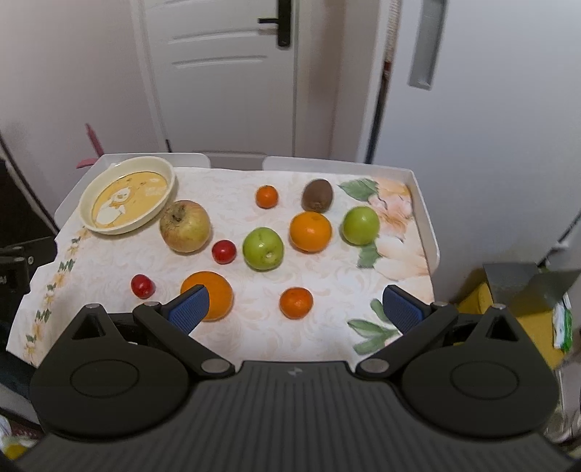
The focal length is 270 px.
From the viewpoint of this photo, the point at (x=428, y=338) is 66 millimeters away.
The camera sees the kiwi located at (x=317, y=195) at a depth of 408 millimeters.
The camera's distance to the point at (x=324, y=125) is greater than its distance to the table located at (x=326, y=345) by 1019 millimeters.
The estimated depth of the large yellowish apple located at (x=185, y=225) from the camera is 327 millimeters.
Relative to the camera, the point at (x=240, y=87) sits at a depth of 1177 millimeters.
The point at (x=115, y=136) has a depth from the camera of 1028 millimeters.
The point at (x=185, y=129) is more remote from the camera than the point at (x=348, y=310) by 1055 millimeters.
